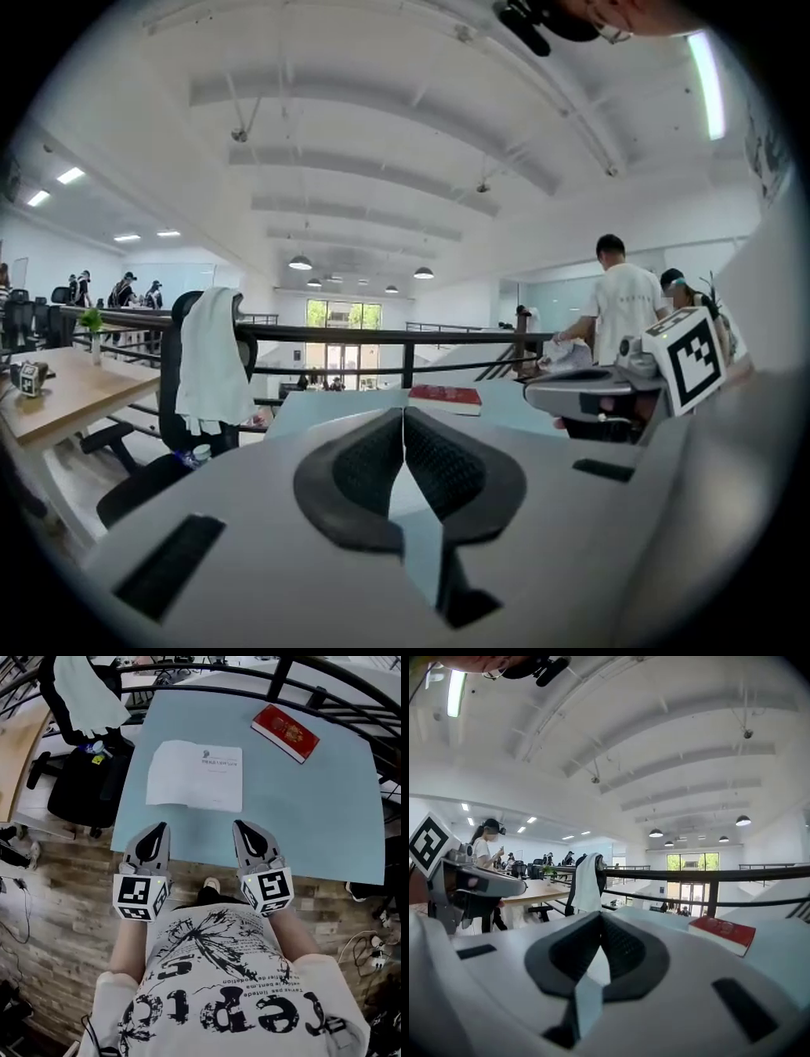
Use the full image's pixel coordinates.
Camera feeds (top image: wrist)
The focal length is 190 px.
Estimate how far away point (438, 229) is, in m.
5.12
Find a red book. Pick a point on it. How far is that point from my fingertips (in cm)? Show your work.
Where the fingertips would meet: at (417, 406), depth ≈ 11.0 cm
Red book: at (443, 399), depth ≈ 67.9 cm
Forward = object depth − fingertip depth = 67.9 − 11.0 = 56.9 cm
Right of the fingertips ≈ 14.2 cm
Down from the fingertips ≈ 25.0 cm
Total distance = √(forward² + right² + down²) = √(56.9² + 14.2² + 25.0²) = 63.8 cm
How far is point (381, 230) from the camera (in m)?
5.10
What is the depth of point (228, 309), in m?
0.55
